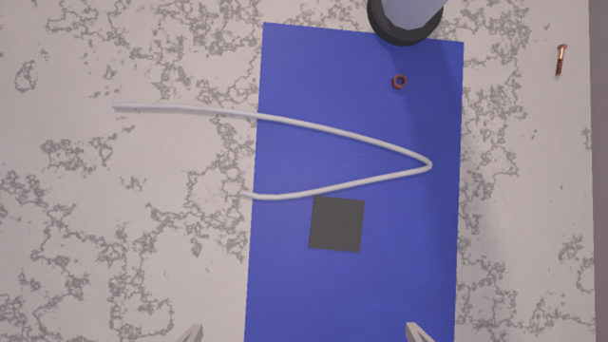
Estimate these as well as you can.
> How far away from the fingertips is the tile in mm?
241
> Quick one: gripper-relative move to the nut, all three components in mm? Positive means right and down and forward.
(120, -135, 281)
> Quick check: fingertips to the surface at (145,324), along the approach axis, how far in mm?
194
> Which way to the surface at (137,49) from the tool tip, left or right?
left
